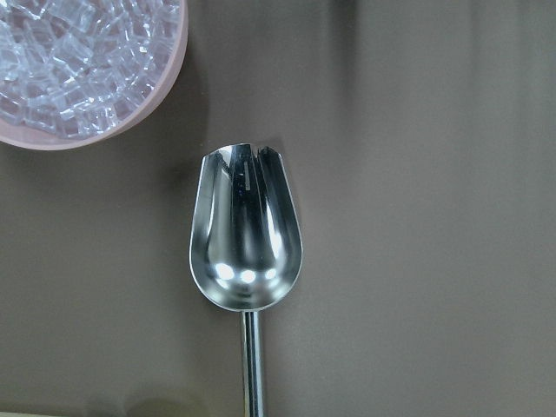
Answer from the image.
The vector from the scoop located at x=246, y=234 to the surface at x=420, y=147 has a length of 0.177 m.
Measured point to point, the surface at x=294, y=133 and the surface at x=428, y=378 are 0.268 m apart.
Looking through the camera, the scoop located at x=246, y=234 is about 0.350 m away.
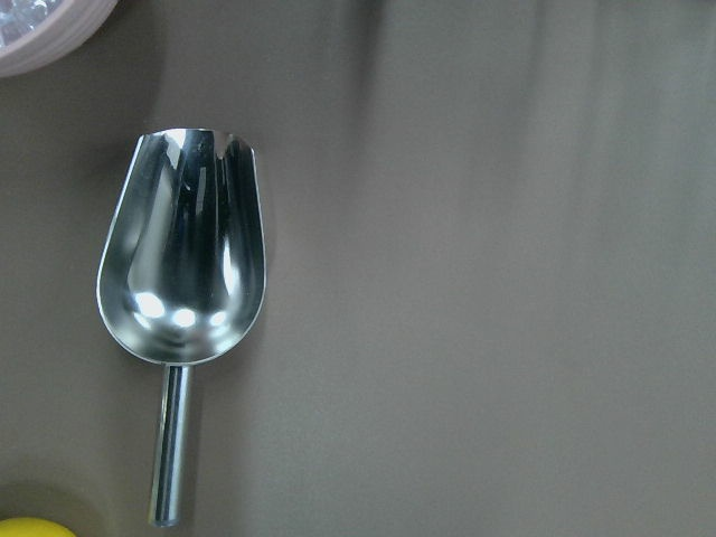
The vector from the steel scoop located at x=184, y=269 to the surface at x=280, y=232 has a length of 0.068 m.
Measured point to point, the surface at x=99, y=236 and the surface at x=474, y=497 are 0.317 m apart.
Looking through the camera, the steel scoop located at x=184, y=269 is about 0.313 m away.
